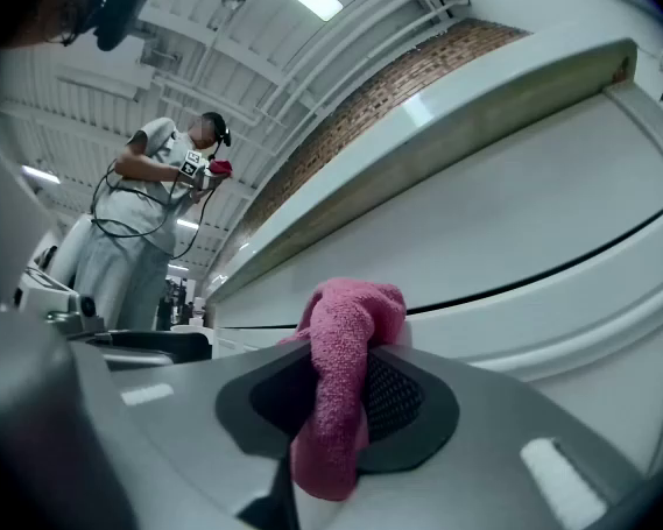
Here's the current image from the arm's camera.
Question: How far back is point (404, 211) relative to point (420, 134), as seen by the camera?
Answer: 4 centimetres

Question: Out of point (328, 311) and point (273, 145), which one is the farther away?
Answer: point (273, 145)

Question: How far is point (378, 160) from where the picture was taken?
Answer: 10 centimetres

